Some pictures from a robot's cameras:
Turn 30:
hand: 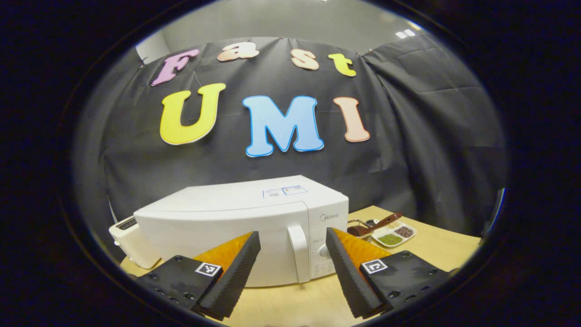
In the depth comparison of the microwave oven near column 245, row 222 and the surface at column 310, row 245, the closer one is the microwave oven near column 245, row 222.
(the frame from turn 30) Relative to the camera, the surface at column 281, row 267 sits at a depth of 210 millimetres.
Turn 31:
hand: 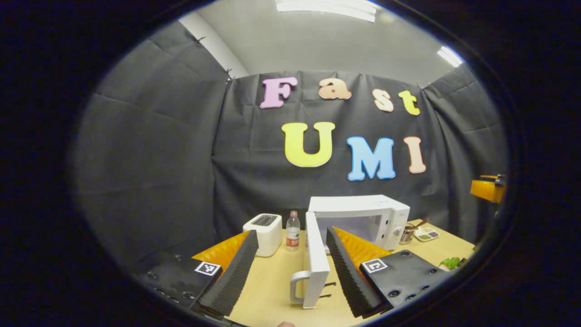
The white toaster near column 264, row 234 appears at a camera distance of 525 millimetres.
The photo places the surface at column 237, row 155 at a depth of 931 millimetres.
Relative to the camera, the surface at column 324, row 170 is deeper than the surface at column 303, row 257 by 343 millimetres.
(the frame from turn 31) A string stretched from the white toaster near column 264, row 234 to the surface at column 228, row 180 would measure 538 millimetres.
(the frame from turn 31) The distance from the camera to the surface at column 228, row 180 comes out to 914 millimetres.
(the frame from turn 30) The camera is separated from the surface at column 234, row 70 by 546 millimetres.
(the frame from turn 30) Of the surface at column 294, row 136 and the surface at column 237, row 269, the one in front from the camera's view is the surface at column 237, row 269.
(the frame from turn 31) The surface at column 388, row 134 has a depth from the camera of 867 millimetres.
